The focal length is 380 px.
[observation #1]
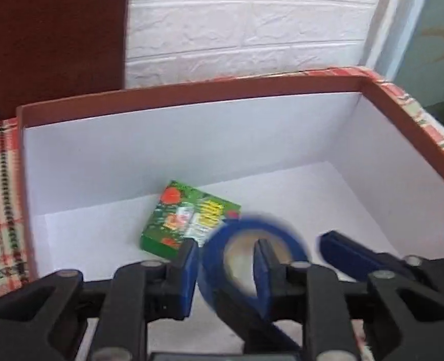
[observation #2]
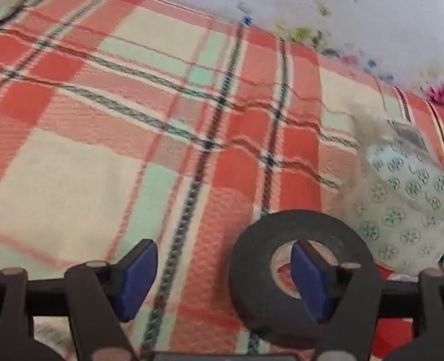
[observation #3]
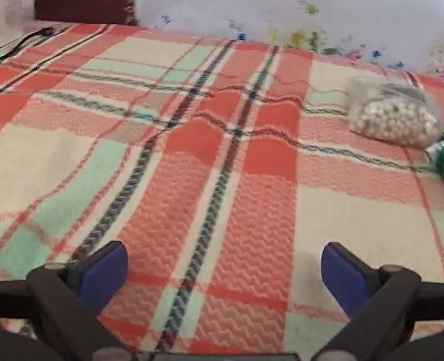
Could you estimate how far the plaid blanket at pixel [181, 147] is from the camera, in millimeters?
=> ~217 mm
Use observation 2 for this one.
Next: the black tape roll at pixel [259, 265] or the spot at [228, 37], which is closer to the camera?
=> the black tape roll at pixel [259, 265]
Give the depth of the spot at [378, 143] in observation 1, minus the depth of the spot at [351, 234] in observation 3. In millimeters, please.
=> 131 mm
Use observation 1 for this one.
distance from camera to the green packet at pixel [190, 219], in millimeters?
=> ~273 mm
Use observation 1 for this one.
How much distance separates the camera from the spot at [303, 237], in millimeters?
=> ~304 mm
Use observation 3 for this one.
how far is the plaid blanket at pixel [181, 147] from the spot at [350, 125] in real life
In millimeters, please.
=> ~116 mm
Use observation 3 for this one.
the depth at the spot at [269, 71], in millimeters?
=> ~304 mm
